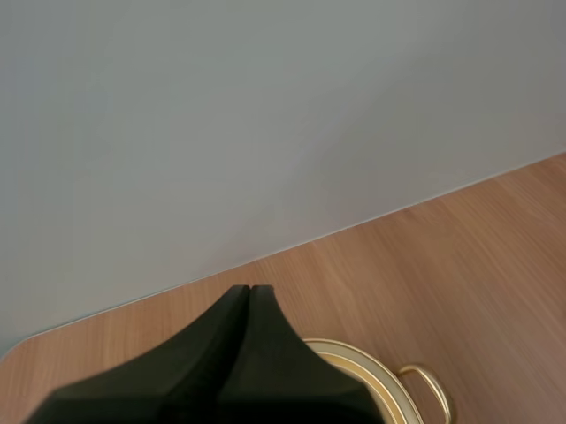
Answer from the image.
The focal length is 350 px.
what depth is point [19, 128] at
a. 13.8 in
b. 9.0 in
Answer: b. 9.0 in
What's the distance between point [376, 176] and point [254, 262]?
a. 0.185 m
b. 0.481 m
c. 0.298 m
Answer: a. 0.185 m
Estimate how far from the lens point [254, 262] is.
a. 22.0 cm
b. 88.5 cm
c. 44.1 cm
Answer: c. 44.1 cm
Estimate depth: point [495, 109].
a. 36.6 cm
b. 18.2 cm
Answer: a. 36.6 cm
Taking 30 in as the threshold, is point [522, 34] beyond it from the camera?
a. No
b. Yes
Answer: a. No
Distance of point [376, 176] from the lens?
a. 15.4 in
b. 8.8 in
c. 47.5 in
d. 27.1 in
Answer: a. 15.4 in
